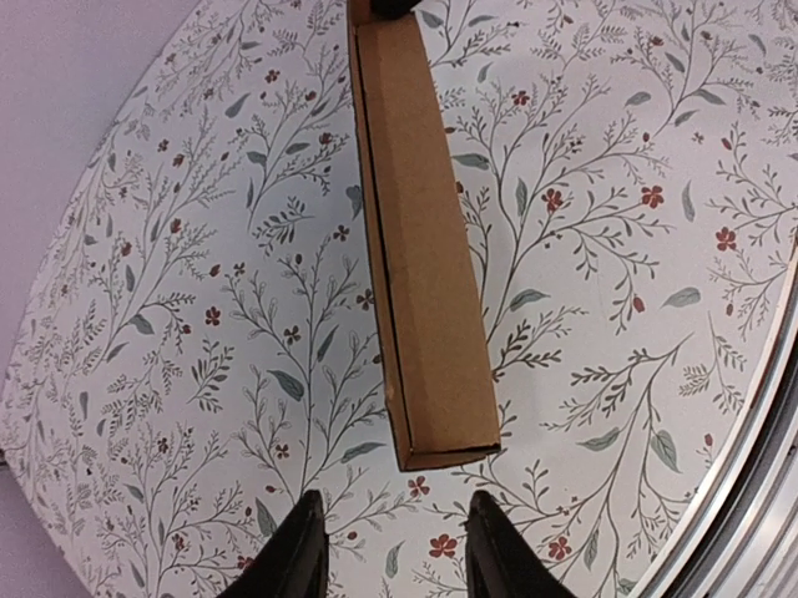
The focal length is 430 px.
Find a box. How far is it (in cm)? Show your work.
Pixel: (437, 364)
Opposite edges: (368, 238), (462, 223)
Span in the image = sqrt((462 - 368)**2 + (238 - 223)**2) = 95 px
True span ~ 3.4 cm
Depth = focal length * true span / span in the image = 430 * 3.4 / 95 = 15.4 cm
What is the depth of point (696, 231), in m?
0.24
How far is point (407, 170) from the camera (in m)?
0.16
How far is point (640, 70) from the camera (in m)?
0.27
